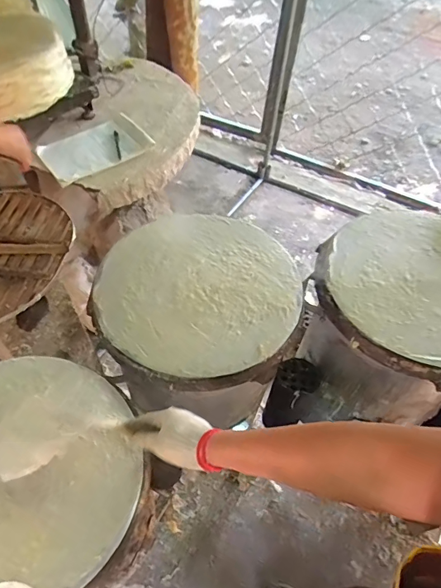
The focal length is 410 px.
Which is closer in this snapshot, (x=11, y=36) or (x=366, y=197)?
(x=11, y=36)

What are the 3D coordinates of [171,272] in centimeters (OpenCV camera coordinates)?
(-9.7, -4.0, 81.6)

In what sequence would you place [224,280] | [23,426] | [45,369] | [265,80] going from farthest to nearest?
[265,80] > [224,280] > [45,369] > [23,426]

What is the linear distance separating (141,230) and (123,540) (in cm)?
60.1

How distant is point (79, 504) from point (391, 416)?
0.729 meters

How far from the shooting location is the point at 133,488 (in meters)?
0.578

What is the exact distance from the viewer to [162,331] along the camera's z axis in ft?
2.399

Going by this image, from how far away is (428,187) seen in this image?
2.575 meters

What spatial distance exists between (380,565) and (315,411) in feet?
1.861

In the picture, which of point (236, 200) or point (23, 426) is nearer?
point (23, 426)

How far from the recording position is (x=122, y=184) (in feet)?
3.758

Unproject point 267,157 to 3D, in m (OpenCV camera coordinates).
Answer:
(0.274, -0.815, 2.697)

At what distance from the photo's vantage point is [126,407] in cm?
66.2

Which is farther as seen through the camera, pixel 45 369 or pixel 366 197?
pixel 366 197

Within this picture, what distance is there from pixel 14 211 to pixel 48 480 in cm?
64.3

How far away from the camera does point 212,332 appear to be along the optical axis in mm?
730

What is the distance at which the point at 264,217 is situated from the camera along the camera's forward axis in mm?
2302

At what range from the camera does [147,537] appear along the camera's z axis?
2.675 ft

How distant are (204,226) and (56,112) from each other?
2.249 ft

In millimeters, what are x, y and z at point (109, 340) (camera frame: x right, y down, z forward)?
(-200, 83, 721)

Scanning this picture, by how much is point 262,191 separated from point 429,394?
1.686 m

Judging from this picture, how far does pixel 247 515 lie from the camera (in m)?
1.291

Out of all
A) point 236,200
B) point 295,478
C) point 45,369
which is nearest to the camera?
point 295,478
